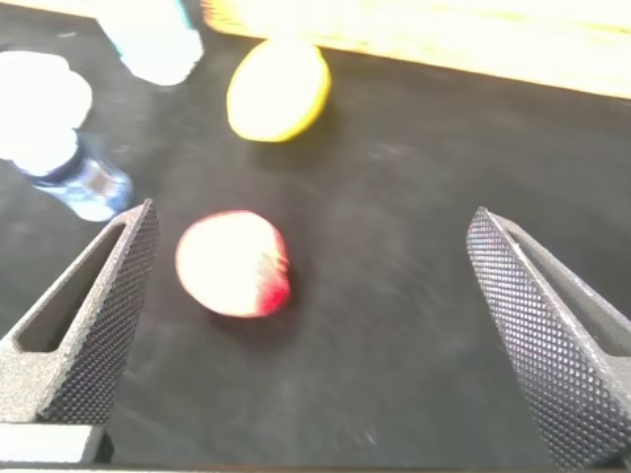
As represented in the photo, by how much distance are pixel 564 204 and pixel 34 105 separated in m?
0.46

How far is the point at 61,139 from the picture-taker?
0.30m

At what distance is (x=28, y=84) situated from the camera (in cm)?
38.7

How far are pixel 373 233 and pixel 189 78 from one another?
0.768 feet

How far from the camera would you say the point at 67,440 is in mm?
62

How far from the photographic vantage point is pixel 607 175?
12.55 inches

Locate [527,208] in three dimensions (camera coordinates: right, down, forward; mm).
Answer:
(151, -20, 317)

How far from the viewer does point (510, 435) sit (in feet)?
0.88

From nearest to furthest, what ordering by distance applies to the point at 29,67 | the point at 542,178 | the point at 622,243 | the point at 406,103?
the point at 622,243, the point at 542,178, the point at 406,103, the point at 29,67

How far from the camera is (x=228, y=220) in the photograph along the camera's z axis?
28.0 centimetres

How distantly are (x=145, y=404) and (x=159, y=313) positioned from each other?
0.07 meters

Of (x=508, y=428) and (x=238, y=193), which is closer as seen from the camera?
(x=508, y=428)

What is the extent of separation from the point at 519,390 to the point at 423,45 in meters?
0.27

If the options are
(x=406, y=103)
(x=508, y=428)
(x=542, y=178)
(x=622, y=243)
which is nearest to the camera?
(x=508, y=428)

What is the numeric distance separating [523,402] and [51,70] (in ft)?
1.56

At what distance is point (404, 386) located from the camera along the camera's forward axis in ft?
0.93

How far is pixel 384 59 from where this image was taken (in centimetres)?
38.0

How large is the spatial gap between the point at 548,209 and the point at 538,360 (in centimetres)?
24.9

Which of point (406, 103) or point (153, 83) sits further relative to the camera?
point (153, 83)

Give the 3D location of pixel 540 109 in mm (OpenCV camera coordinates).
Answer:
(174, -98, 345)

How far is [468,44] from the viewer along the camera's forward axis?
34.3 centimetres

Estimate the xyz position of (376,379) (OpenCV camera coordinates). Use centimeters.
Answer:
(4.0, 9.5, 28.8)

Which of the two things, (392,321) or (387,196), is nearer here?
(392,321)
